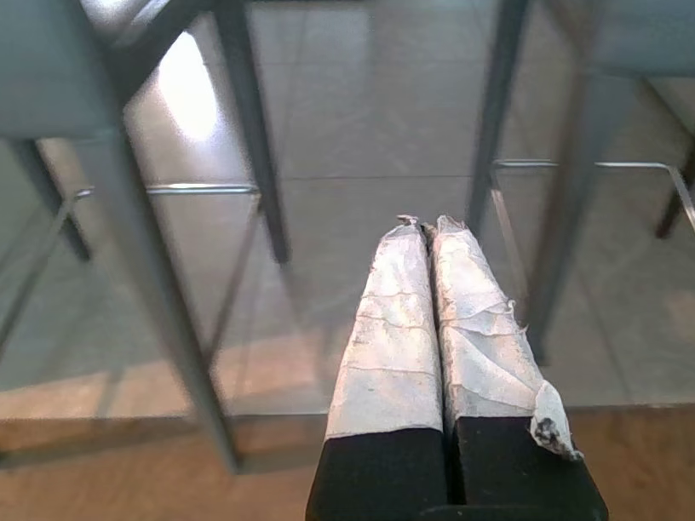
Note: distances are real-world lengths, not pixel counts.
Straight-line distance, pixel (431,165) to pixel (623,171): 0.43 metres.
Straight-line distance, pixel (163,164) to pixel (271,71): 0.53 metres.
Straight-line distance, pixel (477,46) to pixel (20,148): 1.36 metres.
Looking at pixel (431,165) and pixel (321,83), the one further back is pixel (321,83).
Pixel (20,148) sits 0.89 metres from the camera.
Of the two, pixel (271,71) and pixel (163,164), the one nearest the camera is pixel (163,164).
The range from the camera to pixel (623,171) is 1.22 metres.
